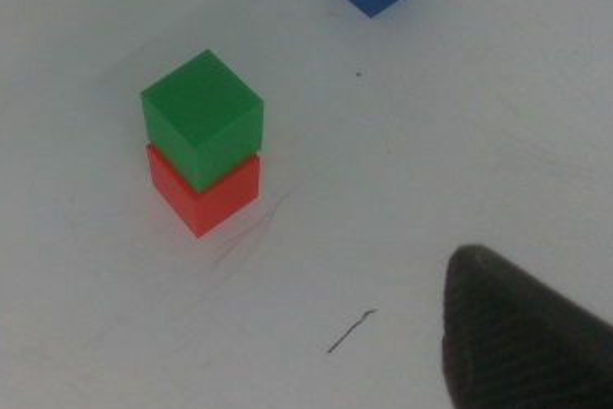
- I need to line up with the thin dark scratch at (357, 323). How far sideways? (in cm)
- right by 9.1 cm
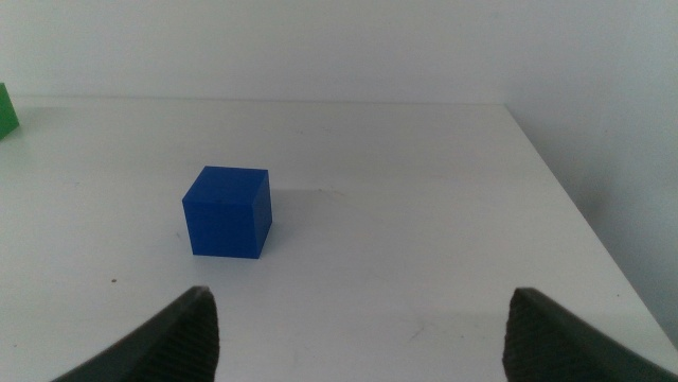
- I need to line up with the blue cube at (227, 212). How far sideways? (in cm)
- left by 8.5 cm
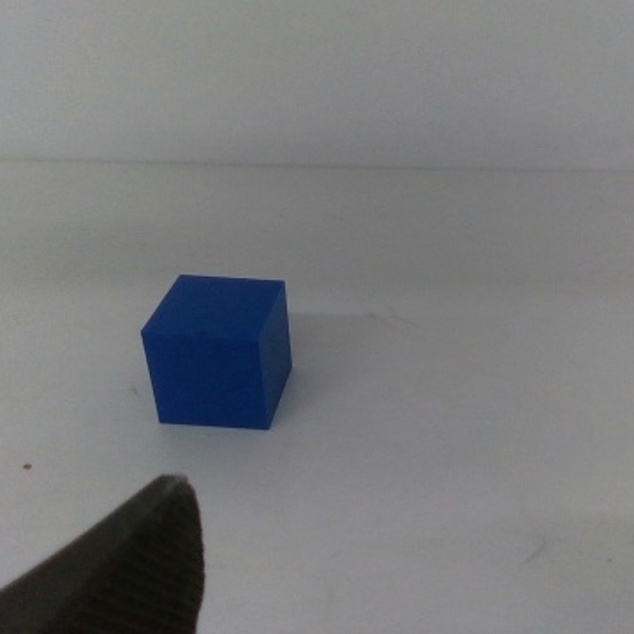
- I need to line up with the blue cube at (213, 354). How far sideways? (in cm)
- left by 8.6 cm
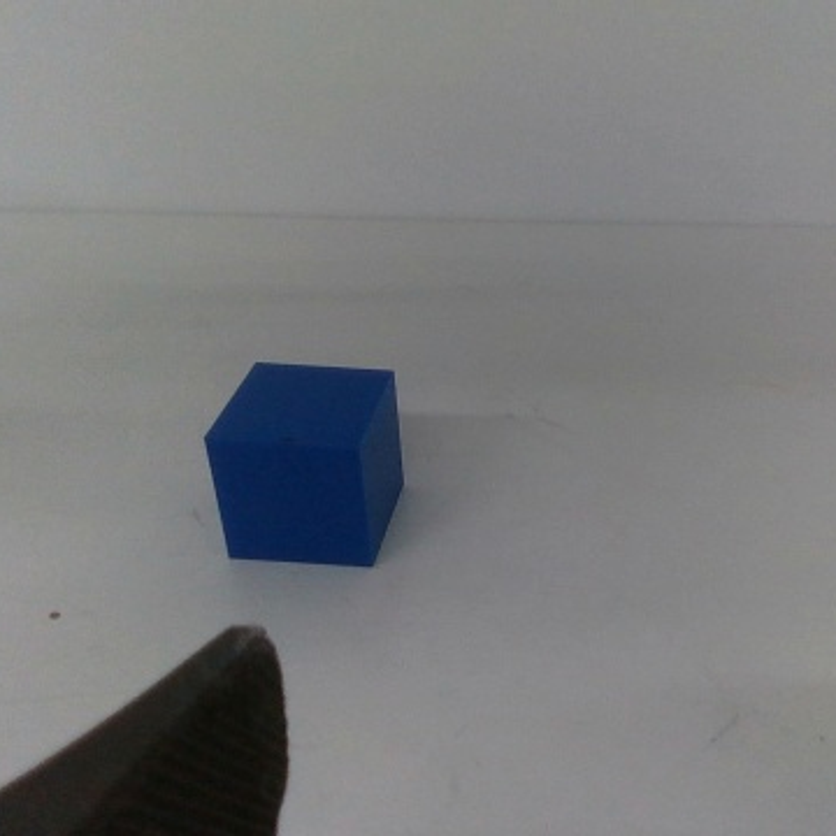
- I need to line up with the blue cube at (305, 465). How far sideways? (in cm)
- left by 8.5 cm
